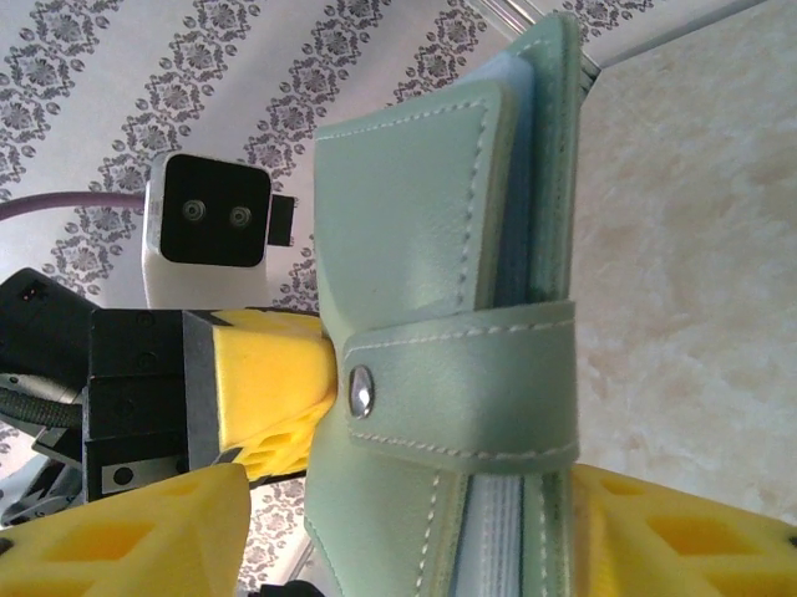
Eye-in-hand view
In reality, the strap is 0.9 in wide.
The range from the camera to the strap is 2.8 in.
